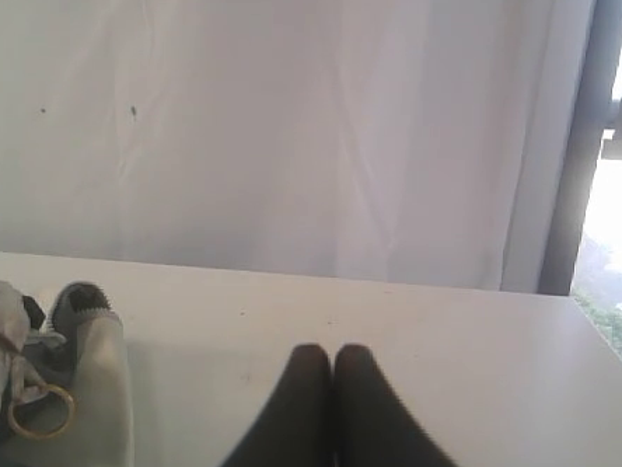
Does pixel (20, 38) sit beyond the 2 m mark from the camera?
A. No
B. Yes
A
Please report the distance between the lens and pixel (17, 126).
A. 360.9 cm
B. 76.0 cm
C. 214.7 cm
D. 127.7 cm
B
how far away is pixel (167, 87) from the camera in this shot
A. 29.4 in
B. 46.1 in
A
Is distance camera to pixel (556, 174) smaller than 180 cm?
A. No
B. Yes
B
